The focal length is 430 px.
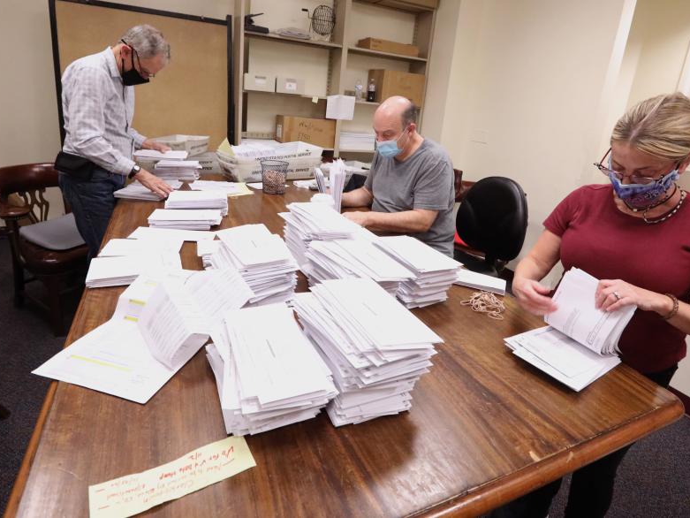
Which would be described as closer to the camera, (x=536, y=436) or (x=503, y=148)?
(x=536, y=436)

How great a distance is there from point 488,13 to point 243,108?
2385 mm

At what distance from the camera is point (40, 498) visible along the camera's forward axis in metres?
0.63

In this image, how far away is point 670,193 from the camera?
42.5 inches

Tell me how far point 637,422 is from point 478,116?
3.71 meters

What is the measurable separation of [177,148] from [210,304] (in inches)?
81.8

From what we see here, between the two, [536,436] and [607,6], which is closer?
[536,436]

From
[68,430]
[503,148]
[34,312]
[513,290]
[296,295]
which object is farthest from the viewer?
[503,148]

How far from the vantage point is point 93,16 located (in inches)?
129

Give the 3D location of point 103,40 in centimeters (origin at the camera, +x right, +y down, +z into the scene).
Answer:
(-179, -163, 333)

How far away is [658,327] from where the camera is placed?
1133mm

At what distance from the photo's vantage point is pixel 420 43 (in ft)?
13.9

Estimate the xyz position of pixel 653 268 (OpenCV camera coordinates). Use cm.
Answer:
(81, 2, 109)

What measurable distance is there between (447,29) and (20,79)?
3.56 m

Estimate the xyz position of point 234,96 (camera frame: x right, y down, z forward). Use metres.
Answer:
(-0.94, -1.39, 3.78)

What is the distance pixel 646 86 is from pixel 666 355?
4.02 metres

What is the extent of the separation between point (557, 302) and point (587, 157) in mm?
2586

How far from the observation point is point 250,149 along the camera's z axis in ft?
9.02

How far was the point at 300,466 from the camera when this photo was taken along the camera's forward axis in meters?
0.70

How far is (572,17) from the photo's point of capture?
3.16 metres

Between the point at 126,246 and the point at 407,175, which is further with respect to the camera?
the point at 407,175

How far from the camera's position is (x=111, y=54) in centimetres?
209

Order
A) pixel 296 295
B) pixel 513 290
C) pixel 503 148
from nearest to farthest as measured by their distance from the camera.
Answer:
1. pixel 296 295
2. pixel 513 290
3. pixel 503 148
